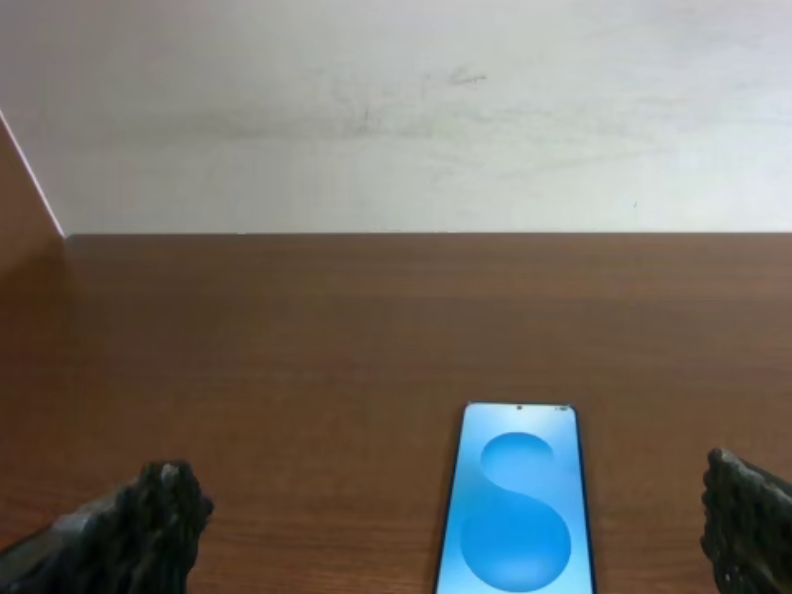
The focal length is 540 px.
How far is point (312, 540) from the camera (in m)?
0.284
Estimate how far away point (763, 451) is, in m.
0.325
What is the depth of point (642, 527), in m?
0.283
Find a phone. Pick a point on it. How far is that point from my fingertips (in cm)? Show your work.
Where the fingertips would meet: pixel (452, 487), depth ≈ 9.5 cm
Phone: pixel (517, 545), depth ≈ 26.8 cm
Ahead = object depth - fingertip depth = 26.8 - 9.5 = 17.3 cm
Right of the fingertips ≈ 3.1 cm
Down from the fingertips ≈ 9.0 cm
Total distance = sqrt(ahead^2 + right^2 + down^2) = sqrt(17.3^2 + 3.1^2 + 9.0^2) = 19.7 cm
